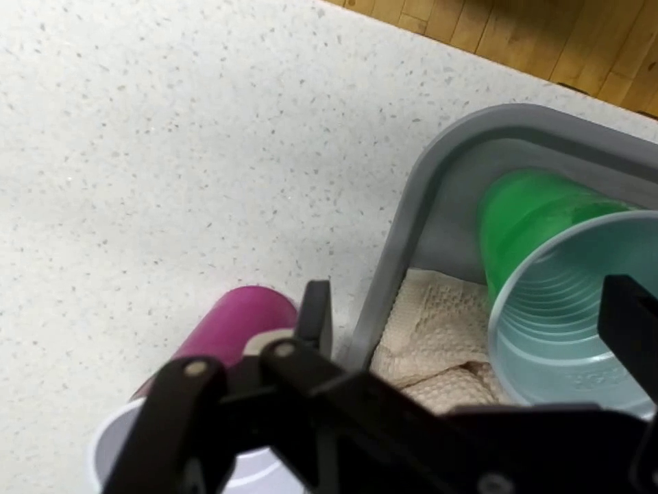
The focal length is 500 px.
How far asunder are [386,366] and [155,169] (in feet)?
0.581

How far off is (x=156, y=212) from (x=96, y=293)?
2.87 inches

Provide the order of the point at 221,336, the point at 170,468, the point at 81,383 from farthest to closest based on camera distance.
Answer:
the point at 81,383 → the point at 221,336 → the point at 170,468

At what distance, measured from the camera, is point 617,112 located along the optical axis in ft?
0.877

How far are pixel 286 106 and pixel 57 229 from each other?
0.160 metres

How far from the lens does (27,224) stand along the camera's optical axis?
0.317m

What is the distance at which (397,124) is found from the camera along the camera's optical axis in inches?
10.77

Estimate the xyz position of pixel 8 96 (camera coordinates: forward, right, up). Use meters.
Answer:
(0.286, -0.171, 0.081)

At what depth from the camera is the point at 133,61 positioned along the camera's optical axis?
0.272 meters

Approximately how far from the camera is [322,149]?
283 millimetres

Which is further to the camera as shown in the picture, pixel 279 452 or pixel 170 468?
pixel 279 452

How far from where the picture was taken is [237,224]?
1.003 ft

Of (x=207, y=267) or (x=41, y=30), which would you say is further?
(x=207, y=267)

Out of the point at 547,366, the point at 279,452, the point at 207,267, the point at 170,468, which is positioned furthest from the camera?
the point at 207,267

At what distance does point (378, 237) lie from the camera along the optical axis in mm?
302

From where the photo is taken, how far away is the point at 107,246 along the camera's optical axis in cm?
31.9

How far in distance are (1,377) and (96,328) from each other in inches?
3.36

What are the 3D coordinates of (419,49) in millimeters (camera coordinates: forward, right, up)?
(257, 47, 102)

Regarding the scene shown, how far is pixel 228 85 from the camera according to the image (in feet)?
0.896

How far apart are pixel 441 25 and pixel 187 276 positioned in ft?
2.924

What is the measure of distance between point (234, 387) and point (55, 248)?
254 mm

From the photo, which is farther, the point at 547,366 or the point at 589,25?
the point at 589,25

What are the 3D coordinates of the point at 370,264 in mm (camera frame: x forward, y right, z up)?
(309, 26, -11)
